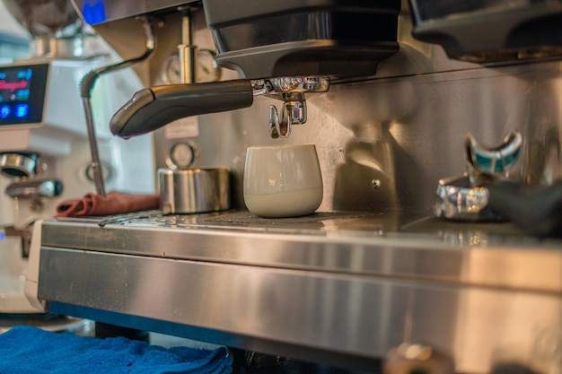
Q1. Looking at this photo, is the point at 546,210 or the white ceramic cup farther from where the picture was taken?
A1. the white ceramic cup

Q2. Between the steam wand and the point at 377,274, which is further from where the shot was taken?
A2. the steam wand

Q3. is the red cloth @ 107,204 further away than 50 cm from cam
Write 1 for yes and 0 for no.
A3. 1

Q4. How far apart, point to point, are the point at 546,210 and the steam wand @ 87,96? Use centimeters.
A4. 64.8 cm

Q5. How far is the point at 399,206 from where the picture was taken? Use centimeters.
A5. 106.7 cm

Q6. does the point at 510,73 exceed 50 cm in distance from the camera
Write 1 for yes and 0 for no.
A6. 1

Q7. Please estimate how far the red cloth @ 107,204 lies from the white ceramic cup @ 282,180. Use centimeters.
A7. 26.2 cm

